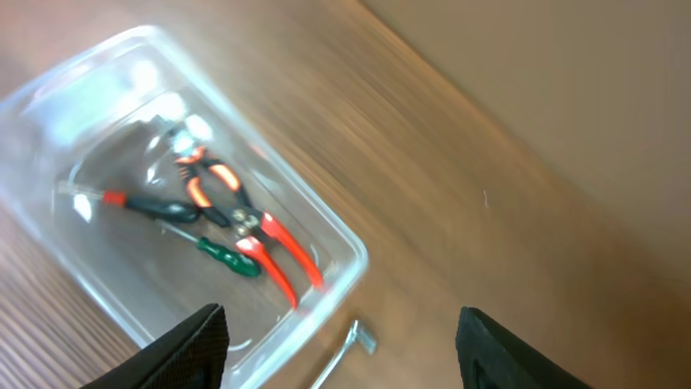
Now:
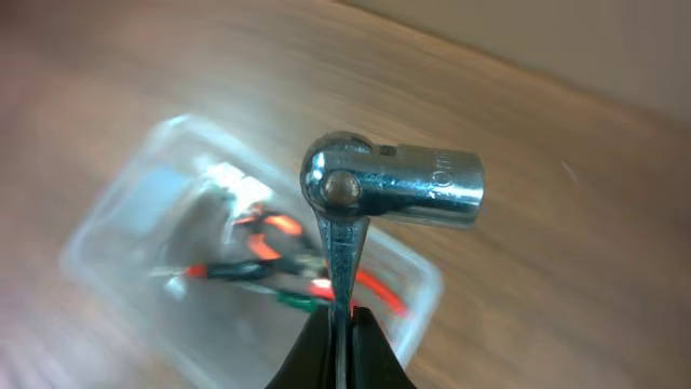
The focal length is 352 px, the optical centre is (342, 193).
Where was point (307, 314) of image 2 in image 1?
[226, 271]
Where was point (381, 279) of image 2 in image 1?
[307, 252]
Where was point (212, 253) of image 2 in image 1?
[134, 183]
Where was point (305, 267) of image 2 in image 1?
[239, 223]
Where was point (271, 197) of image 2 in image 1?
[215, 143]
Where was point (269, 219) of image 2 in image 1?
[209, 167]
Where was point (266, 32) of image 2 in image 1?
out of view
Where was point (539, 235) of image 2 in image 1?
[449, 246]
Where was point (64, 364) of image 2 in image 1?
out of view
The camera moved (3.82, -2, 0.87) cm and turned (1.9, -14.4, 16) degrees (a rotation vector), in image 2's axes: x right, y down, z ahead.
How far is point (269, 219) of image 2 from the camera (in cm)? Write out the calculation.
Match in image 1: (209, 167)
Lens distortion: small
Without the rotation = (209, 167) rotated by (-1.9, 14.4, -16) degrees = (302, 203)
Shift in x = 302 - 269 = 33 px
Pixels from centre = 302 - 342 = -40 px
Depth = (focal length * move right - pixels from centre * move ahead) / shift = (352 * 3.82 - (-40) * 0.87) / 33 = (1344.64 - (-34.8)) / 33 = 1379.44 / 33 = 41.8 cm
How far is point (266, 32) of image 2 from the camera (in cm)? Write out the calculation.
Match in image 1: out of view, so can't triangulate
Estimated depth: about 50.8 cm
